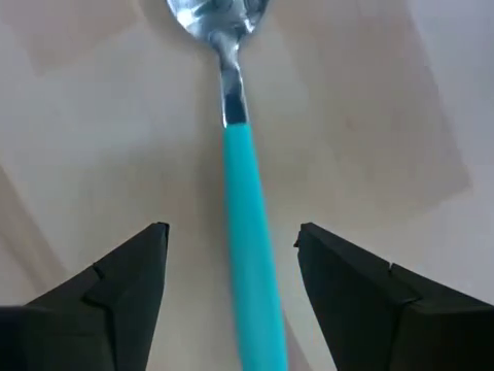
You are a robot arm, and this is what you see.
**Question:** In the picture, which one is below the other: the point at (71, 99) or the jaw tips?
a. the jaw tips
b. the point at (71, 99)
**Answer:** a.

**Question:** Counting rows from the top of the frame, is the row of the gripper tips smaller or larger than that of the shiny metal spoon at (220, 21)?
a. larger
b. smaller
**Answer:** a.

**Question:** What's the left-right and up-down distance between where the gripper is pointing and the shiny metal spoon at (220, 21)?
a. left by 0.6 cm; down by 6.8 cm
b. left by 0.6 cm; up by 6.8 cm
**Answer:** b.

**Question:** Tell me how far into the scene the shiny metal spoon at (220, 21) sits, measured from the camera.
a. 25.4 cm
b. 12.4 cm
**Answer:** b.

